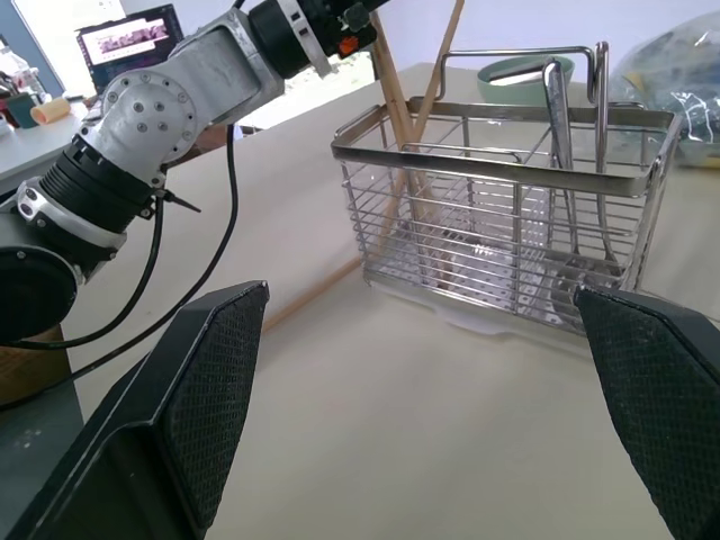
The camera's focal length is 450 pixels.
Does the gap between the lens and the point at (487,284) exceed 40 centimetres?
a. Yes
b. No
b. No

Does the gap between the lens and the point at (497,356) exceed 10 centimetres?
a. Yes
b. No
a. Yes

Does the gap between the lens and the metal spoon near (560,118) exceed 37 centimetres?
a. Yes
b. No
b. No

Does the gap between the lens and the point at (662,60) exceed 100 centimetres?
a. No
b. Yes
a. No

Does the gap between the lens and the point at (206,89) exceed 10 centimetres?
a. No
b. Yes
b. Yes

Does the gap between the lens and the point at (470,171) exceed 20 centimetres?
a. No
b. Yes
b. Yes

